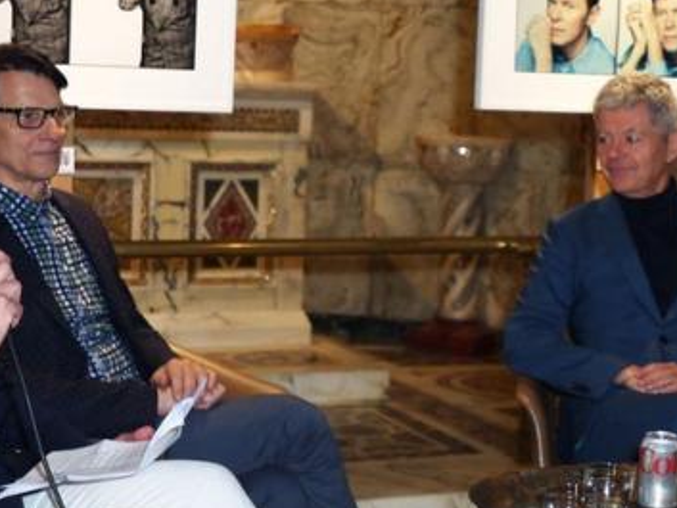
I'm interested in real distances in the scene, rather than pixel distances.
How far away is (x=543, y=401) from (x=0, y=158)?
1.49 meters

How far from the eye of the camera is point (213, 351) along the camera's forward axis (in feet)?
27.7

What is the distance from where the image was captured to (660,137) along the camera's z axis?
4577mm

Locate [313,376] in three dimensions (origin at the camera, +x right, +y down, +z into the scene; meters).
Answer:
(-0.10, 0.53, 7.91)

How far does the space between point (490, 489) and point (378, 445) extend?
3233 mm

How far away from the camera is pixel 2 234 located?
400 cm

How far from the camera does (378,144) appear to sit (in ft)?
32.1

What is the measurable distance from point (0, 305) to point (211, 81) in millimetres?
2418

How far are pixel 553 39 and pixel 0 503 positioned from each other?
2.98 meters

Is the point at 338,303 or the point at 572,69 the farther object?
the point at 338,303

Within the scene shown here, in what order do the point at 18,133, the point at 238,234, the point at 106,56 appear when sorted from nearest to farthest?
the point at 18,133 < the point at 106,56 < the point at 238,234

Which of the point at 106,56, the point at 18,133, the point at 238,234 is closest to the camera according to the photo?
the point at 18,133

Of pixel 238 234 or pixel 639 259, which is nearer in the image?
pixel 639 259

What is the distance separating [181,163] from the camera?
8.52 meters

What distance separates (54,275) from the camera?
411cm

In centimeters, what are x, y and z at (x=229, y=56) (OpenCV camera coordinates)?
(-32, -57, 526)

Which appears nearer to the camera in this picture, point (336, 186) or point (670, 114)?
point (670, 114)

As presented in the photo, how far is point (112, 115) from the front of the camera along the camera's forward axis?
851cm

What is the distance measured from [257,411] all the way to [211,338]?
4.50 metres

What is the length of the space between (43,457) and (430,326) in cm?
652

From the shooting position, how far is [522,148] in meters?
9.56

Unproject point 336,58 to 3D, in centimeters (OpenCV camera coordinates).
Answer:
(-1, -106, 976)

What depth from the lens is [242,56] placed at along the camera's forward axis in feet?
29.2
